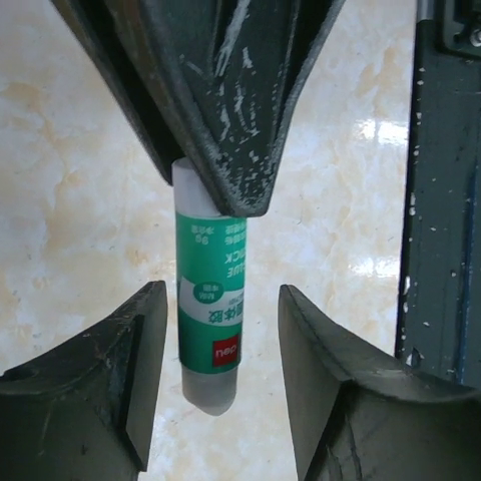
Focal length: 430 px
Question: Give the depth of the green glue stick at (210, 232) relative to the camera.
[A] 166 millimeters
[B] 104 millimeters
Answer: B

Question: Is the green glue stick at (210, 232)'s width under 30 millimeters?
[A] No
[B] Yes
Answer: B

